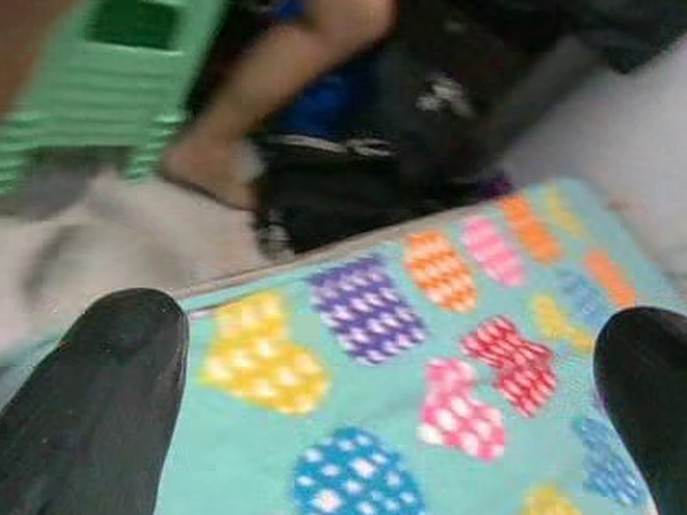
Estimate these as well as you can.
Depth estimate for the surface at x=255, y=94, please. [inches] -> I'd estimate 43.5 in.
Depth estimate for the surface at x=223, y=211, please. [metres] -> 1.281 m from the camera.
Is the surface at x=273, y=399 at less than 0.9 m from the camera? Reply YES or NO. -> YES
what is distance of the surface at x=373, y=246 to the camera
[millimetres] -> 759 mm, roughly.
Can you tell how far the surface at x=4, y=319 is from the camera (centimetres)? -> The surface at x=4, y=319 sits about 88.2 cm away.
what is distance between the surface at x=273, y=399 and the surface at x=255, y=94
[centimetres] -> Looks like 69.7 cm.
